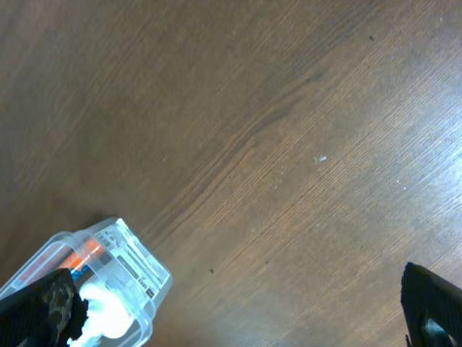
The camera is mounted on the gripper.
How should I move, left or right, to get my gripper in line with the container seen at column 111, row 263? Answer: left
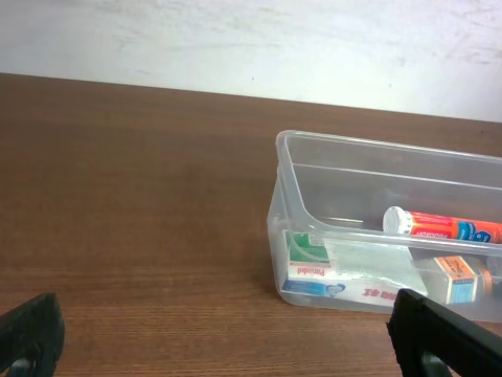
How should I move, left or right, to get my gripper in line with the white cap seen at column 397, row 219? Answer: right
